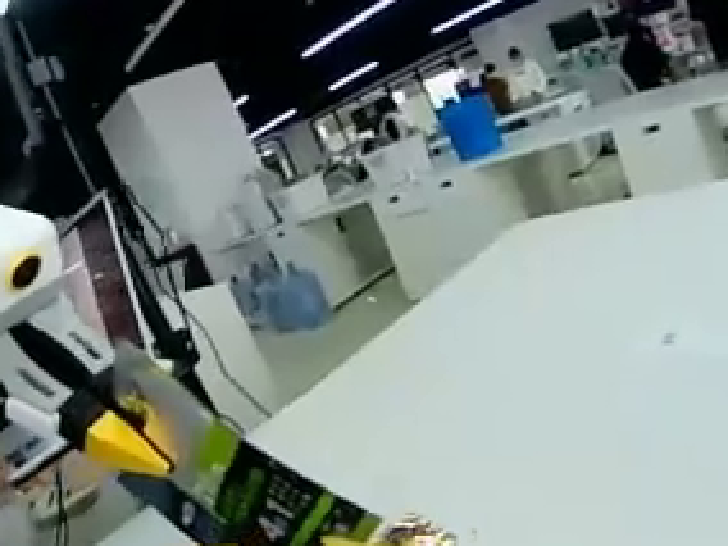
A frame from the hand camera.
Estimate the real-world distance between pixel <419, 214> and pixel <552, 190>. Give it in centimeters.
About 85.3 cm.
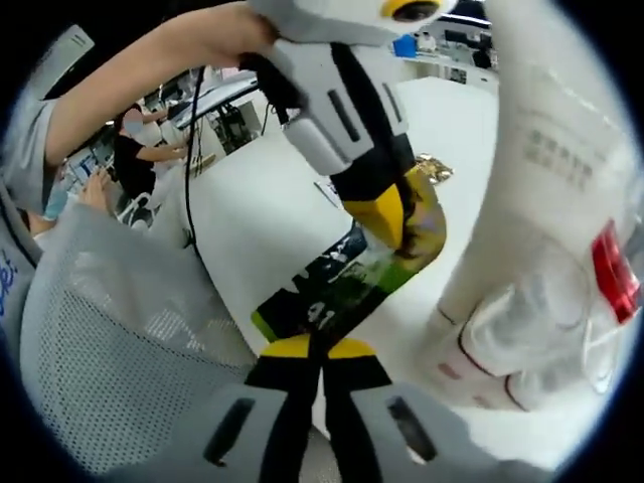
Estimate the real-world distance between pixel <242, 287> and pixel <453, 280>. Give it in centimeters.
About 17.3 cm.
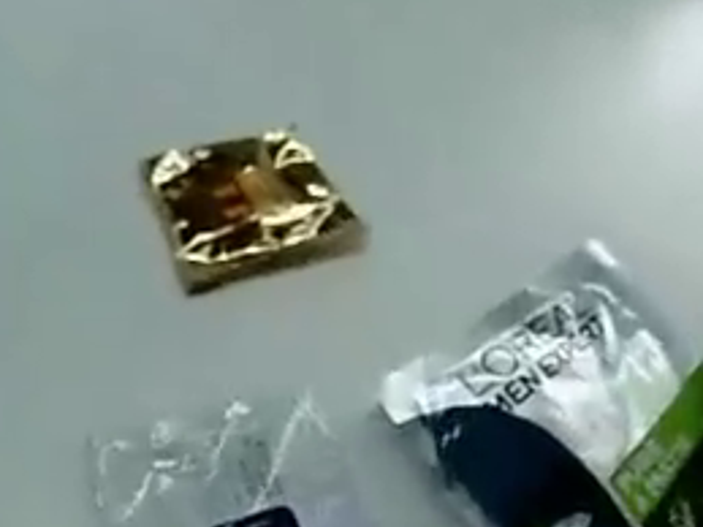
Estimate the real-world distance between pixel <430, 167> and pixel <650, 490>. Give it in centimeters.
About 14.1 cm.
